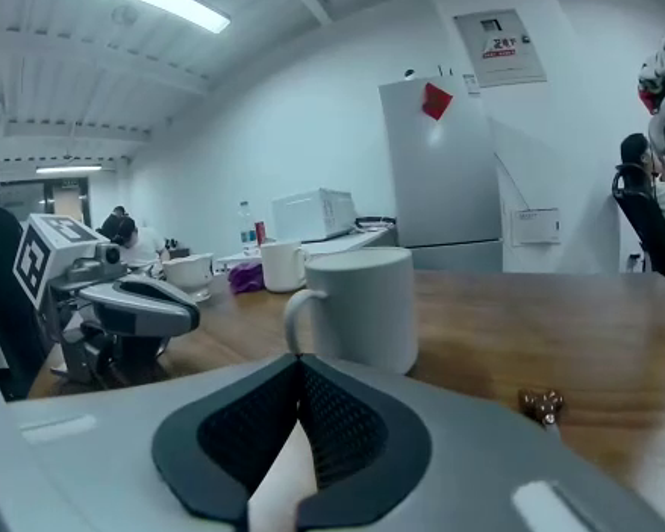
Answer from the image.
Input: am i right that the point at column 433, row 222 is further from camera than the point at column 350, row 88
Write 1 for yes and 0 for no.
Output: 0
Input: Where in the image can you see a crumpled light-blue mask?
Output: not in frame
Input: Checking: how far is the point at column 221, row 165 from the point at column 156, row 100 (meters)?
Output: 1.55 metres
Input: Find a white mug and give the pixel.
Output: column 367, row 306
